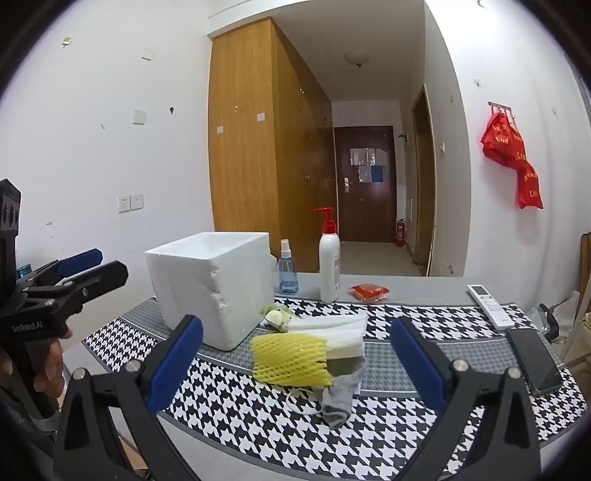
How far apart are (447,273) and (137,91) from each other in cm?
250.4

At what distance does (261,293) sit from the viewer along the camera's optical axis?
1.384 feet

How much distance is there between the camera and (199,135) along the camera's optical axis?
1.486m

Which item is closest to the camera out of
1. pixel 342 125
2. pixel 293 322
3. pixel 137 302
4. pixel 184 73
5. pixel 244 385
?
pixel 244 385

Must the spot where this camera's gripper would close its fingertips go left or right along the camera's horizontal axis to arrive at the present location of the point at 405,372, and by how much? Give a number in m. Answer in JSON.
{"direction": "right", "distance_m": 0.151}

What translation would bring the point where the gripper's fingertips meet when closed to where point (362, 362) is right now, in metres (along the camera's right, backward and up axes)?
(0.082, -0.124, -0.102)

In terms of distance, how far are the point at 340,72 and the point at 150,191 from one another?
272.7 centimetres

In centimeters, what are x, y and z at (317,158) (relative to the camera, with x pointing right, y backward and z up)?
(25.5, -254.2, 111.7)

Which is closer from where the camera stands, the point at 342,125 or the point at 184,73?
the point at 184,73

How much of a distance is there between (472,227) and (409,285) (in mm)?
978

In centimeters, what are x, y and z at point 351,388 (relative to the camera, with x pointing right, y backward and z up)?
(6.5, -22.5, -16.0)

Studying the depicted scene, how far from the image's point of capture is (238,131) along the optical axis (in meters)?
1.490

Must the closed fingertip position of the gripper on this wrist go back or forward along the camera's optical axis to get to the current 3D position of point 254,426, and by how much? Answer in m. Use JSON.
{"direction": "forward", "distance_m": 0.070}

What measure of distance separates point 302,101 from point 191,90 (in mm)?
1145

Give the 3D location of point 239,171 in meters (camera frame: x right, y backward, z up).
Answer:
(-0.416, -1.578, 0.596)

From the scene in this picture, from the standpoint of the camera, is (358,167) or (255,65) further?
(358,167)

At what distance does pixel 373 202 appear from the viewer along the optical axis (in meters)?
3.695

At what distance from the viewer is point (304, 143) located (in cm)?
207.9

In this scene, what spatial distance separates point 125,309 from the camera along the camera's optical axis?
993mm

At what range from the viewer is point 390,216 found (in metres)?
3.655

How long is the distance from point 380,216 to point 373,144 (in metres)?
1.276

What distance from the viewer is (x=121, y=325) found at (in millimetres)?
385

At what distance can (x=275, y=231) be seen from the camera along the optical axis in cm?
161.9

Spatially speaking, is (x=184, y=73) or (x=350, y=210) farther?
(x=350, y=210)

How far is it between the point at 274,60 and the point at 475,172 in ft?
5.304

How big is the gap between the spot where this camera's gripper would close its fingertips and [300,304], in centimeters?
36.3

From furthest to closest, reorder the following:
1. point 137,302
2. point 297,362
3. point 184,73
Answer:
point 184,73 → point 137,302 → point 297,362
